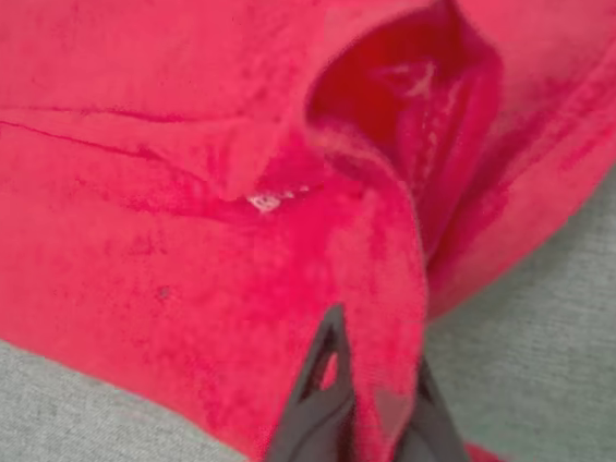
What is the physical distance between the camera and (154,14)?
0.19 m

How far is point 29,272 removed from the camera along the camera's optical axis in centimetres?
17.9

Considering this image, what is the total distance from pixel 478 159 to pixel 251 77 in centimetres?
7.4

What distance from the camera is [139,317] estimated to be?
16.0 cm

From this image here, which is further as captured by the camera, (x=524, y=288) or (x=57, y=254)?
(x=57, y=254)

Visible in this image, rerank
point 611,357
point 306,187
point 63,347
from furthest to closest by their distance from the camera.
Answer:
point 63,347 → point 306,187 → point 611,357

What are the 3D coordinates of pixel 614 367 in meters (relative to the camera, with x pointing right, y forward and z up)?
(0.071, 0.114, -0.031)

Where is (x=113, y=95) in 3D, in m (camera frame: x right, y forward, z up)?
(-0.063, 0.185, 0.044)

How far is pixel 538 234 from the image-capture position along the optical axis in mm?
124

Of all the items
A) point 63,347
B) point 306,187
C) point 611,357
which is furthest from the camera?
point 63,347

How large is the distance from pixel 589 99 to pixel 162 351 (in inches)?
5.18

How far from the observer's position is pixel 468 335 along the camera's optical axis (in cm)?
12.8

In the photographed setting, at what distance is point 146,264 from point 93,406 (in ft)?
0.16

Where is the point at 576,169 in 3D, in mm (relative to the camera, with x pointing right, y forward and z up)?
(64, 123, 15)

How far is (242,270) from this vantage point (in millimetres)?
147

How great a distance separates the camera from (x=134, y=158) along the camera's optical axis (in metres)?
0.17

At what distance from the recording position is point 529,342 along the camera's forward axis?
0.12 m

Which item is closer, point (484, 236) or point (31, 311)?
point (484, 236)

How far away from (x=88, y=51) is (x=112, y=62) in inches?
0.49

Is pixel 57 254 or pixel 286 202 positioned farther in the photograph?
pixel 57 254

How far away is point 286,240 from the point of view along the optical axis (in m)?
0.14
